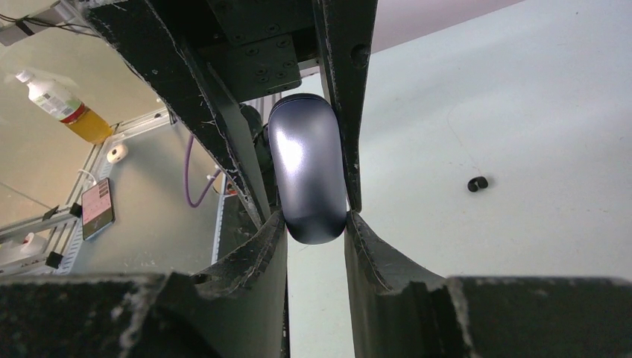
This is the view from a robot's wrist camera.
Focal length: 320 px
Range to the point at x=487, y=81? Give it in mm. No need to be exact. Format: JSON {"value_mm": 562}
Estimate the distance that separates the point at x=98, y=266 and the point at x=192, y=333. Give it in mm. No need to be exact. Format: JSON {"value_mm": 725}
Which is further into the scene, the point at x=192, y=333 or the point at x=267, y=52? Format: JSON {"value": "point at x=267, y=52"}
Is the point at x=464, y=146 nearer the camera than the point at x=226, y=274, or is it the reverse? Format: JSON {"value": "point at x=226, y=274"}
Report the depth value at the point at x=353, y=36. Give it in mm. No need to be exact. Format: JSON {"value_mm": 116}
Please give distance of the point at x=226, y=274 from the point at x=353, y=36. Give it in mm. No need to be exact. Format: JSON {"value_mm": 91}
